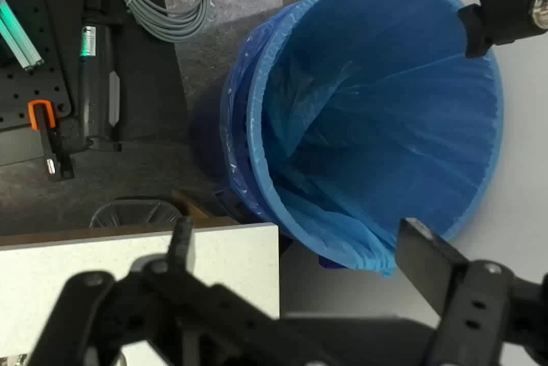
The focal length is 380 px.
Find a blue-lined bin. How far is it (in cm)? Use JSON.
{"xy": [384, 109], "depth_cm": 102.1}
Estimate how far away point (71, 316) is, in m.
0.093
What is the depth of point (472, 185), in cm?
79.0
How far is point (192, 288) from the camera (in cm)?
10.1
